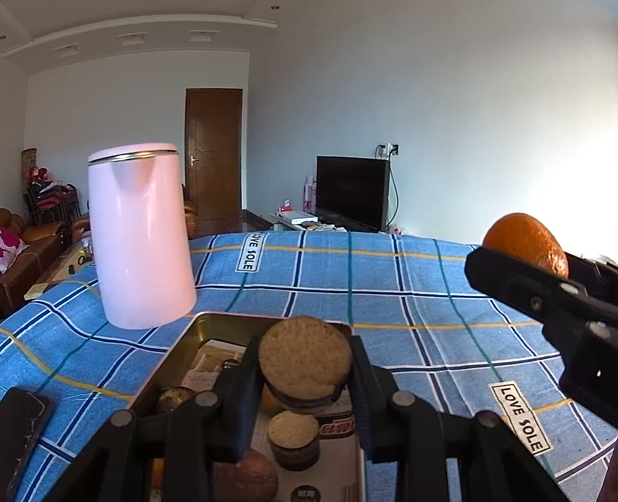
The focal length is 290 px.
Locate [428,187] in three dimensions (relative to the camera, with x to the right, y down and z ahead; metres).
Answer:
(0.689, -0.377, 1.541)

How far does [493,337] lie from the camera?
0.983 feet

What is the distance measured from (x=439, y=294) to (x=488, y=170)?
1.157m

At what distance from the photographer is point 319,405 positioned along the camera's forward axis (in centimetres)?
8.8

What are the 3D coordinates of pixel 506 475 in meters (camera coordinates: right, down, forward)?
(0.050, 0.055, 0.042)

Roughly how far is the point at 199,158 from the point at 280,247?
4.049 metres

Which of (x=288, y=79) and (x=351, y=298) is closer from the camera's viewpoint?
(x=351, y=298)

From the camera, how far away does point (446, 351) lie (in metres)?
0.278

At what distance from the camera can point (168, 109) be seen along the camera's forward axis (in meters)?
3.434

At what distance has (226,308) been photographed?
35.6cm

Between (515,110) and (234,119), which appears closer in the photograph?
(515,110)

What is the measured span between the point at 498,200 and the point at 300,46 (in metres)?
2.514

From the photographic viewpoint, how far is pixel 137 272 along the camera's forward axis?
0.943ft

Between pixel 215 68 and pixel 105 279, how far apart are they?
448.9cm

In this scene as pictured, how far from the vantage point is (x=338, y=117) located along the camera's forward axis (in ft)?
7.098

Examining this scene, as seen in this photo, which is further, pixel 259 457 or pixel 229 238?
pixel 229 238

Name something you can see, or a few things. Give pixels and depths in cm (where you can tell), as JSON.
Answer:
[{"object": "brown fruit", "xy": [245, 480], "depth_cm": 10.7}, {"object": "round sandwich biscuit", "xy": [305, 358], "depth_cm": 9.6}, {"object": "tall pink kettle", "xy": [140, 241], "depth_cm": 28.1}, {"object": "open metal tin", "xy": [172, 364], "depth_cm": 20.3}, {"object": "orange", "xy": [526, 244], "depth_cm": 9.3}, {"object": "black phone", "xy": [4, 456]}]

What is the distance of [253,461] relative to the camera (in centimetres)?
11.9
